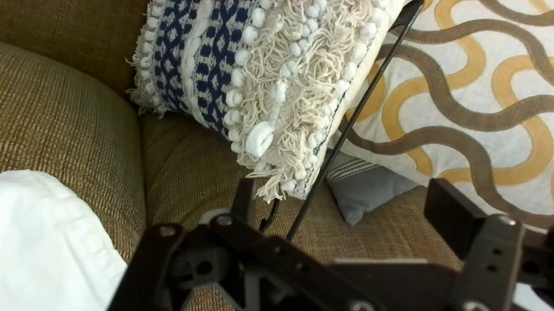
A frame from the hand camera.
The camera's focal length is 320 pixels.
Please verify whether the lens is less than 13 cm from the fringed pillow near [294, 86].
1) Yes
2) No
2
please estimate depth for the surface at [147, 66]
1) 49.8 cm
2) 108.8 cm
1
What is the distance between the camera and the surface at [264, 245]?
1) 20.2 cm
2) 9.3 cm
2
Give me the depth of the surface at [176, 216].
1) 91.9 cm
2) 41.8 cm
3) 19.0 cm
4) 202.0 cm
2
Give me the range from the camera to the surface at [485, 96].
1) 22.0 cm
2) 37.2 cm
2
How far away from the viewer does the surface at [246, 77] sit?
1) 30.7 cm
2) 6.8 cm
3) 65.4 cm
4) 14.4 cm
1
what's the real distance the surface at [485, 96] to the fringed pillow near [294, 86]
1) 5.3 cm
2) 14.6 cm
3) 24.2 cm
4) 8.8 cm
3
